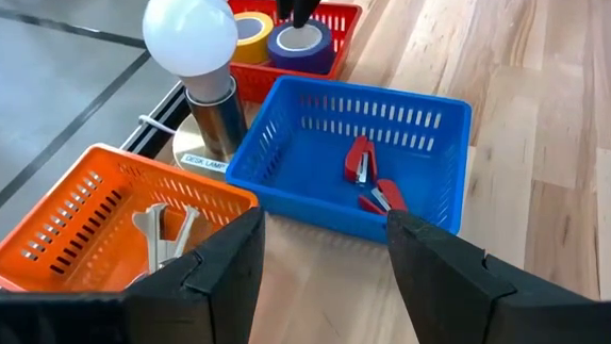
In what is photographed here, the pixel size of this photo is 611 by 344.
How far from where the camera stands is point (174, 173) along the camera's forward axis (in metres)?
0.24

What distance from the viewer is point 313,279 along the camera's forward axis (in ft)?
0.82

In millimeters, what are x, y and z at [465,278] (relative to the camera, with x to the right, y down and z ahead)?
(31, 21, 67)

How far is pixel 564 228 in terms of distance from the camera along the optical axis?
253 mm

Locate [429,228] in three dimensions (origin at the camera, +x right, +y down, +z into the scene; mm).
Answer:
(32, 15, 90)

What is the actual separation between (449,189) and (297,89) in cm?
14.6

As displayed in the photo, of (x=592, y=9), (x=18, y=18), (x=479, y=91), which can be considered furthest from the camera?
(x=18, y=18)

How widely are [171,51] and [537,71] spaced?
0.34 metres

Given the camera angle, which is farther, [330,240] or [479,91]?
[479,91]

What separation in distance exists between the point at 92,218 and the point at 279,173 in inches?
6.19

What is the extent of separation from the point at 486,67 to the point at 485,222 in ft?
0.60

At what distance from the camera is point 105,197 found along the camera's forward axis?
0.28 metres

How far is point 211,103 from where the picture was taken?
250mm

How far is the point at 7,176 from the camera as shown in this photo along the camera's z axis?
1511 millimetres

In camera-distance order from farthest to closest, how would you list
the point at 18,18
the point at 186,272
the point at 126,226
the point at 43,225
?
the point at 18,18 > the point at 126,226 > the point at 43,225 > the point at 186,272

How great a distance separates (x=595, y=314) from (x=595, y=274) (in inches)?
9.98

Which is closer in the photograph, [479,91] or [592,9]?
[479,91]

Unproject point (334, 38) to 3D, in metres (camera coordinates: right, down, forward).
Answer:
(0.031, -0.143, 0.370)

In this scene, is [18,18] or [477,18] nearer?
[477,18]

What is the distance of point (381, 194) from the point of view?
10.42 inches

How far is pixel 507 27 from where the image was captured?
395mm

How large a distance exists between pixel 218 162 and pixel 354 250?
13.3cm

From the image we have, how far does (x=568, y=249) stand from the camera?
0.24 m
